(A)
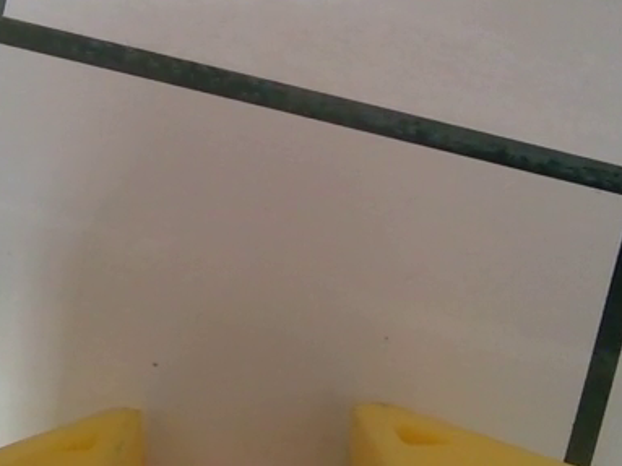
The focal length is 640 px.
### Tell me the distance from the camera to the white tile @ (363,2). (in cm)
9.3 cm

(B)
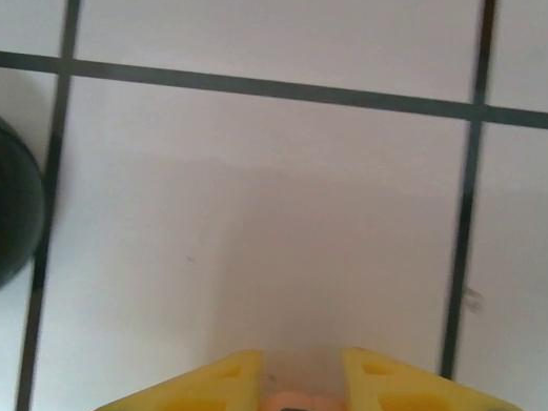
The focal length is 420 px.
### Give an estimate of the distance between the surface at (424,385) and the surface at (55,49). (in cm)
11.1 cm

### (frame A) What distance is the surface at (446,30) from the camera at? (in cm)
9.4 cm

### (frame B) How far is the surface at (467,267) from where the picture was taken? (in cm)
9.4 cm

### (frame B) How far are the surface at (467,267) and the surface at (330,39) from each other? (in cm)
6.3 cm

